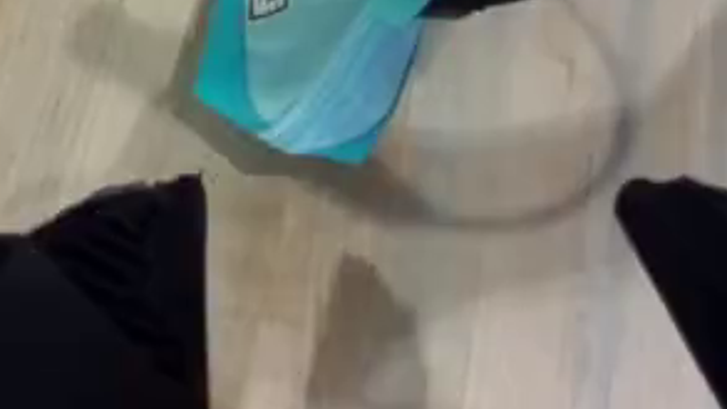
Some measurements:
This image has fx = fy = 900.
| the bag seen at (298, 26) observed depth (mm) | 308 |
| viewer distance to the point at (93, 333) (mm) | 119 |
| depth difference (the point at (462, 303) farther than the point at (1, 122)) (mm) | 52 |
